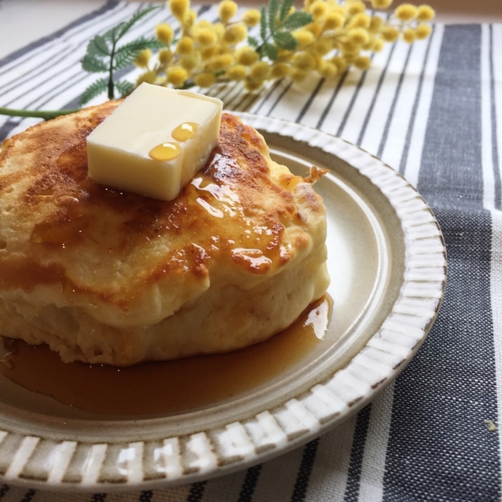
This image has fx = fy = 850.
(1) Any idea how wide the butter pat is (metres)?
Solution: About 0.030 m.
